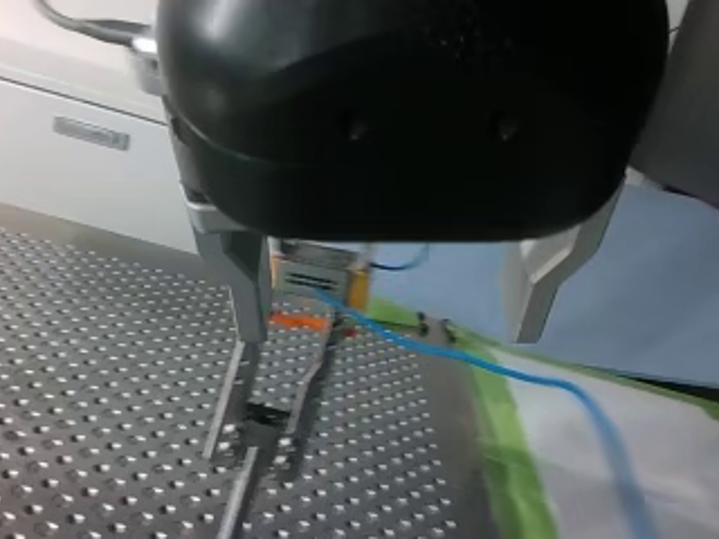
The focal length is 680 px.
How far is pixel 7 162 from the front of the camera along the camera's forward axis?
1.09m

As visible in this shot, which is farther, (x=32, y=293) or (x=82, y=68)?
(x=82, y=68)

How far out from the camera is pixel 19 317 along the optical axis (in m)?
0.47

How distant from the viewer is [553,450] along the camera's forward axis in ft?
1.75

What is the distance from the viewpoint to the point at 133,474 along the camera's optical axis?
1.189 feet

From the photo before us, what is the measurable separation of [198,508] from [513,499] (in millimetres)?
212

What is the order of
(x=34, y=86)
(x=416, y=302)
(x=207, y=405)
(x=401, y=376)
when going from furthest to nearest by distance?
(x=34, y=86) > (x=416, y=302) > (x=401, y=376) > (x=207, y=405)

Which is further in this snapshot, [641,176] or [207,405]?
[641,176]

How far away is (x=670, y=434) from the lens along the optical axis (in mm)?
642

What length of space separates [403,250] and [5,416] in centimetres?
59.5

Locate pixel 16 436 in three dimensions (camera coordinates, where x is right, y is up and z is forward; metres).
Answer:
(-0.186, -0.091, 0.364)

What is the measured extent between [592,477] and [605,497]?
0.071ft

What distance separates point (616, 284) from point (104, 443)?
70.1cm

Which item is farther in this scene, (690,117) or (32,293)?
(690,117)

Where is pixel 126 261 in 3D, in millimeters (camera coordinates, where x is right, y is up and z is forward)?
(-211, 7, 616)

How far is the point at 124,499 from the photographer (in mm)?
345

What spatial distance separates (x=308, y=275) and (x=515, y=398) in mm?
287

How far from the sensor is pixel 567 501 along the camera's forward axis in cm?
47.2

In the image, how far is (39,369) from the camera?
0.42m

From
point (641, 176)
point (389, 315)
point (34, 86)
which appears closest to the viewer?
point (389, 315)

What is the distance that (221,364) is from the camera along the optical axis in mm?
495

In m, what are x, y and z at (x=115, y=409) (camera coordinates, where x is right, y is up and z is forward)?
(-0.149, -0.086, 0.410)

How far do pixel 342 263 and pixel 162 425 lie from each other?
0.15 m
